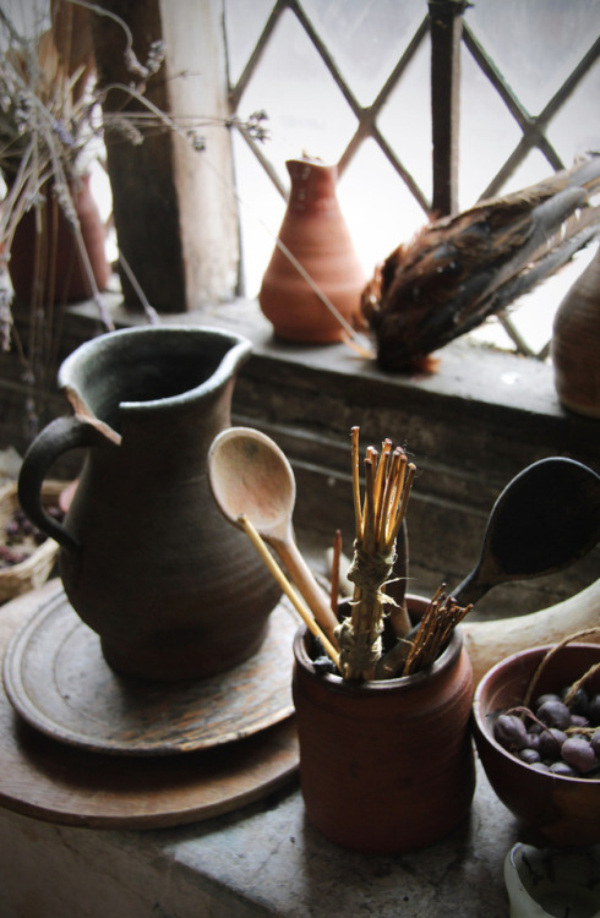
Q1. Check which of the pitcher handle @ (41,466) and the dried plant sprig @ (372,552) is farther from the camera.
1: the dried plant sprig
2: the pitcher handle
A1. 2

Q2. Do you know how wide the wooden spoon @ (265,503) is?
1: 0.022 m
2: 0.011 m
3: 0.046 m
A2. 3

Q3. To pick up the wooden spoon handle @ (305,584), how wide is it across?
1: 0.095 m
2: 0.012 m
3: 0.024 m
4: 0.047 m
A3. 2

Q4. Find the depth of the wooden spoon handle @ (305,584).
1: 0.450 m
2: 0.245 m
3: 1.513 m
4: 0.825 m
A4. 4

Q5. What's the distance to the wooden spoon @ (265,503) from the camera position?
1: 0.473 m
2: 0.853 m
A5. 2

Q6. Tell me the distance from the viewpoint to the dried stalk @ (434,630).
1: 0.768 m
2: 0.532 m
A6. 1

